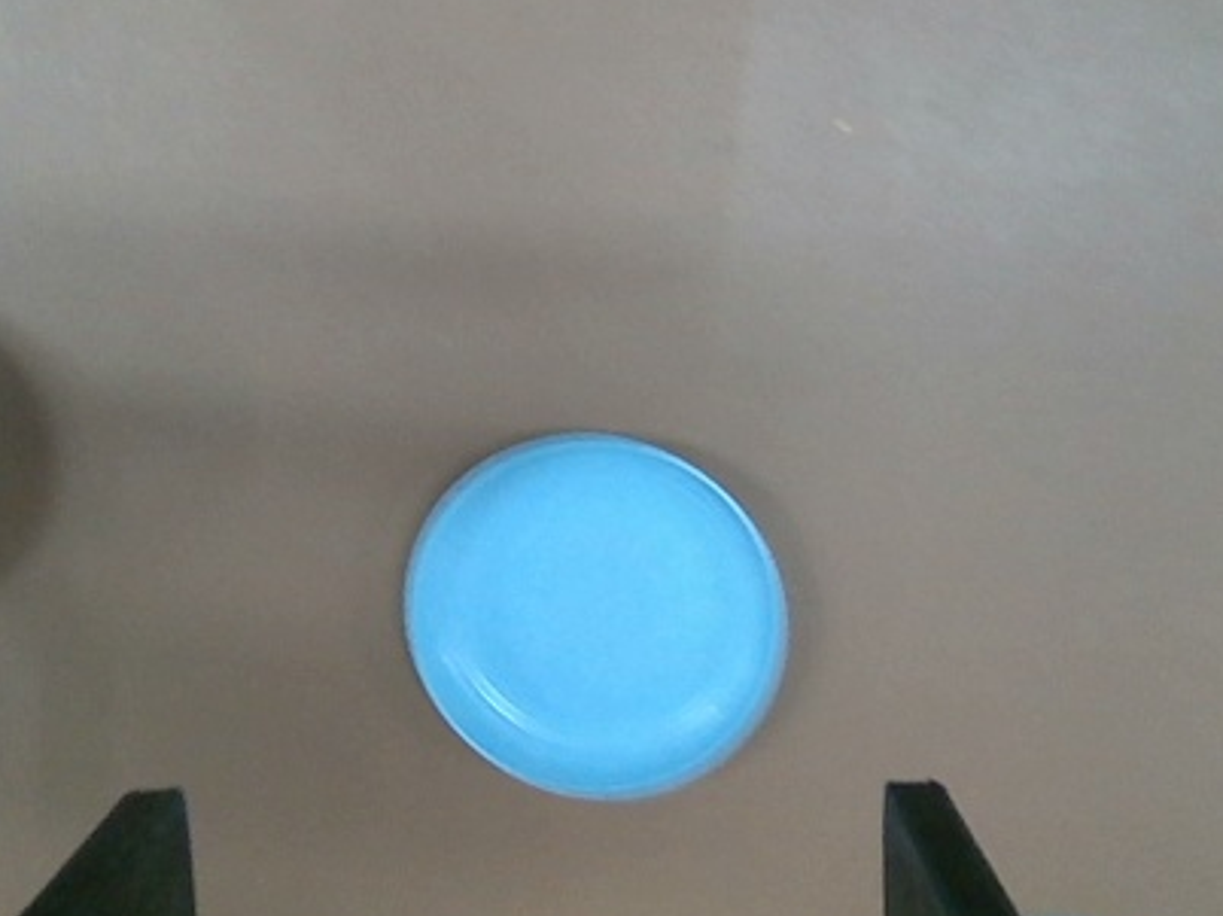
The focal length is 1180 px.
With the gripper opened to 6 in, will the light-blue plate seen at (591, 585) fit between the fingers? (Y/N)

N

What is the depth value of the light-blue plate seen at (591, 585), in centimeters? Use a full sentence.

From the lens, the light-blue plate seen at (591, 585) is about 63.1 cm away.

